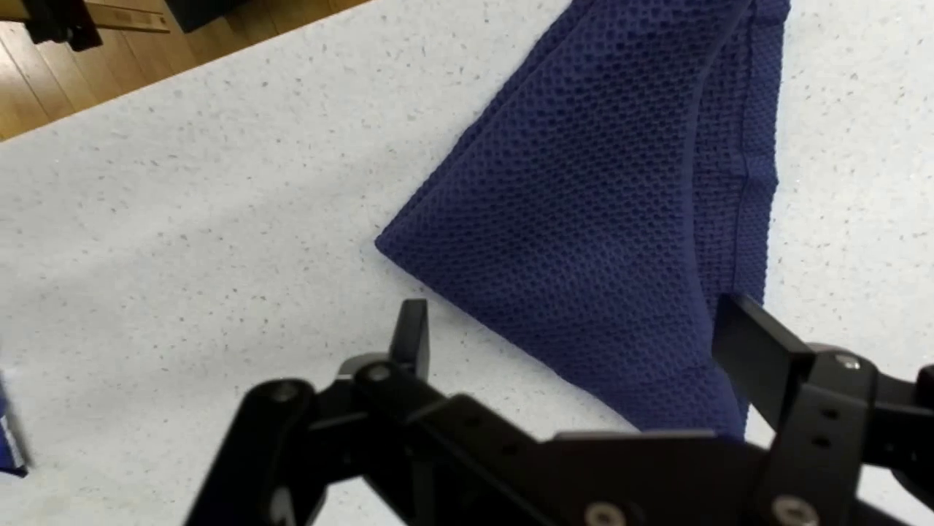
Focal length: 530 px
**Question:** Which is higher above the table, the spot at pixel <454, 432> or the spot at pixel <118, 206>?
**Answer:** It's the spot at pixel <454, 432>.

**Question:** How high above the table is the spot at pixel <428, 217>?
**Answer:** It's 2.9 centimeters up.

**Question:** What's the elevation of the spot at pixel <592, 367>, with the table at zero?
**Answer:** It's 1.8 centimeters up.

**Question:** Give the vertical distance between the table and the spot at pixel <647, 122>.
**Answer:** Its height is 1.9 centimeters.

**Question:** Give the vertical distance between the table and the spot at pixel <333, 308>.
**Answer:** It's 0.0 centimeters up.

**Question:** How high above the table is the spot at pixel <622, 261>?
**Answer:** It's 1.6 centimeters up.

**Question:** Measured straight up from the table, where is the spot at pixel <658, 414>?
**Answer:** Its height is 2.1 centimeters.

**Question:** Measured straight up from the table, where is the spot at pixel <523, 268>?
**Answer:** Its height is 2.2 centimeters.

